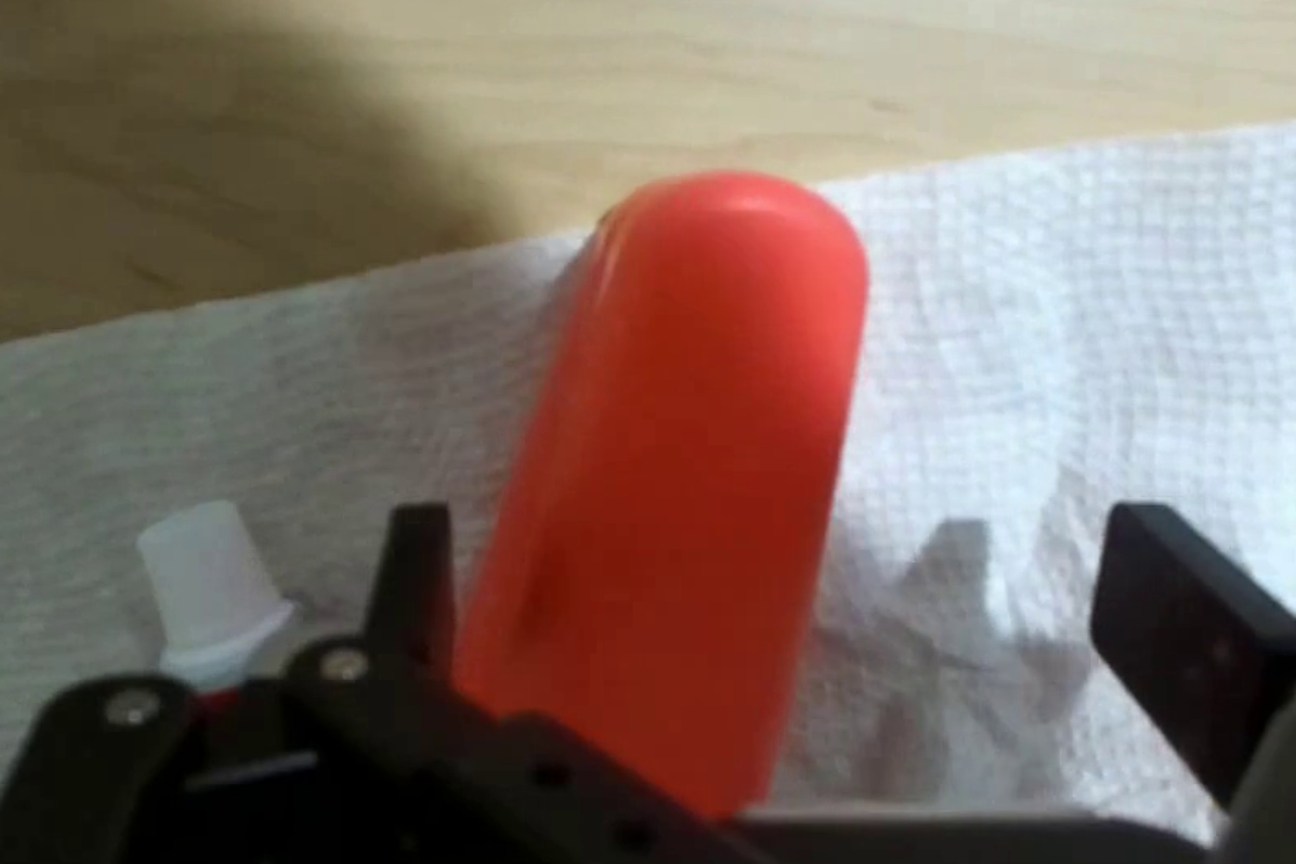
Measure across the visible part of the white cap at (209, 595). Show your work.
Actual size ~ 1.9 cm
Edges: (158, 621), (266, 567)
Size in pixels = sqrt((266 - 158)**2 + (621 - 567)**2) = 121 px
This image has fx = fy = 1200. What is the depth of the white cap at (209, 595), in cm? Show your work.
Distance = focal length * actual size / size in pixels = 1200 * 1.9 / 121 = 18.8 cm
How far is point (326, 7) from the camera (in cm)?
18.4
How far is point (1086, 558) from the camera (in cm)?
19.5
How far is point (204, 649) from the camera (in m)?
0.19
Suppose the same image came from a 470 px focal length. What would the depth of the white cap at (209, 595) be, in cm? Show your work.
Distance = focal length * actual size / size in pixels = 470 * 1.9 / 121 = 7.4 cm
